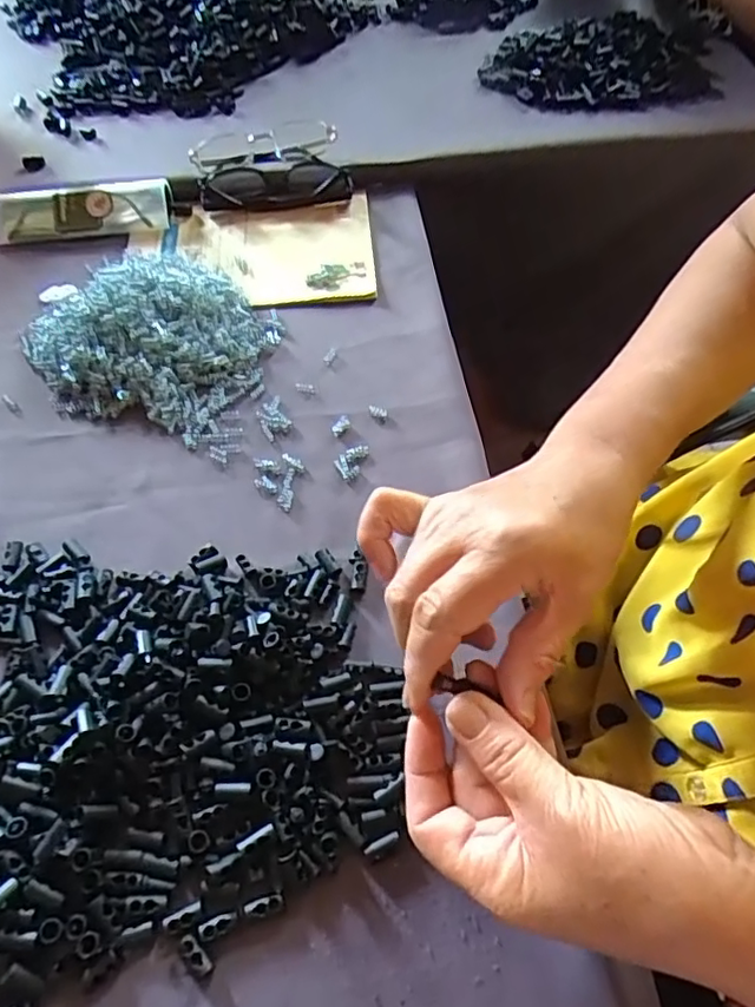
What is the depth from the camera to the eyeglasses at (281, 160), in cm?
58.8
